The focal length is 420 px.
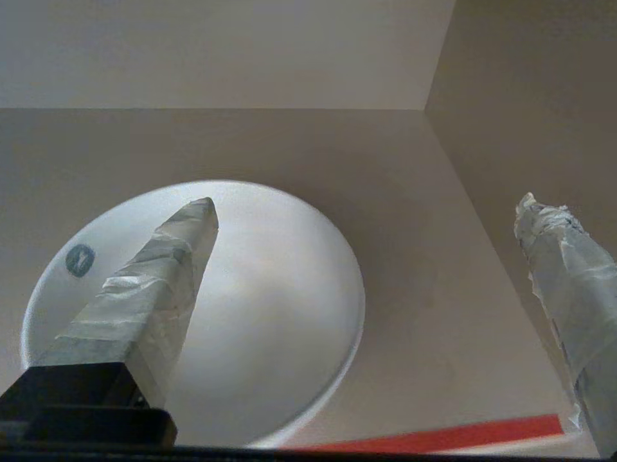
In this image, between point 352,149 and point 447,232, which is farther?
point 352,149

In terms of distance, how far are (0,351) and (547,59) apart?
11.72 inches

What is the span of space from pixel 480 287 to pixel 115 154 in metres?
0.270

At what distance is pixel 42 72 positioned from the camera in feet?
1.068

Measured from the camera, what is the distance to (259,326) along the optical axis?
20.7 cm

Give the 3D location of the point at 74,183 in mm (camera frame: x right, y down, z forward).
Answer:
(-159, -33, 291)

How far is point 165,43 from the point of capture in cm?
31.9

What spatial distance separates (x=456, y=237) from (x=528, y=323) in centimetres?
7.1

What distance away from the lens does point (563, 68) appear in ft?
0.588

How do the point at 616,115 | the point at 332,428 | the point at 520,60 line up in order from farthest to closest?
the point at 520,60 > the point at 332,428 > the point at 616,115

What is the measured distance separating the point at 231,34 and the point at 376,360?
0.855ft

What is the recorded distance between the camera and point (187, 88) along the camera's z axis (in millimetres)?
347

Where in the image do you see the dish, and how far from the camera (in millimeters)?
[258, 308], 215 millimeters

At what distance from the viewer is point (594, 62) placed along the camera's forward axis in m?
0.160

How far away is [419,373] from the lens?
0.670 ft

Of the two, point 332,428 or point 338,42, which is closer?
point 332,428

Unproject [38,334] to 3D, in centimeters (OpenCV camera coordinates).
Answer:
(-9.1, 3.5, 14.5)

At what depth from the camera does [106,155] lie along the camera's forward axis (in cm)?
31.2
